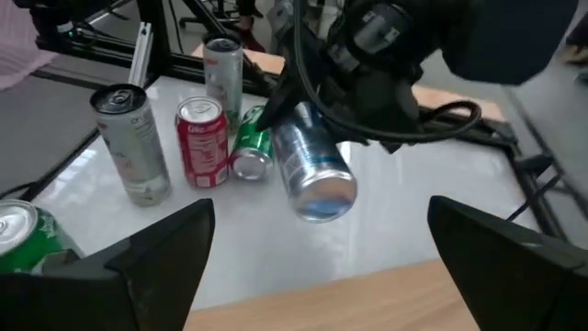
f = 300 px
Which way should the gripper drift, right or left, to steer clear of the lid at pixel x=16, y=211? right
To close the horizontal gap between the lid and the gripper by moving only the lid, should it be shifted left or right? right
